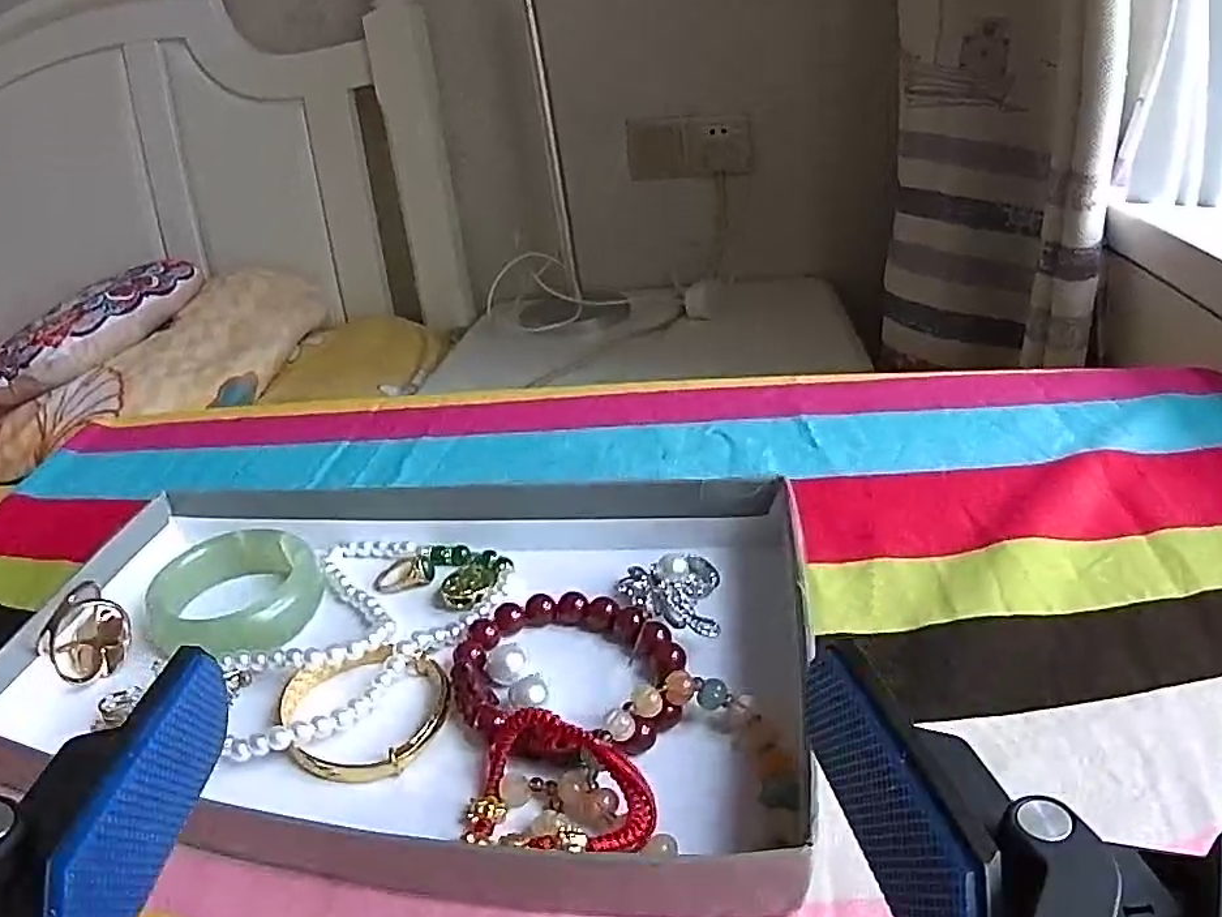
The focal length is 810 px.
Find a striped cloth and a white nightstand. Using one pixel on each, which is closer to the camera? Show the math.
Striped cloth: pixel (1161, 615), depth ≈ 22.0 cm
White nightstand: pixel (790, 326), depth ≈ 92.7 cm
Depths: 22.0 < 92.7
Answer: striped cloth
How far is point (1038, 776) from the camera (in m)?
0.182
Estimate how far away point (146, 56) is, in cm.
110.1
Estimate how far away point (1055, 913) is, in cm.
5.2
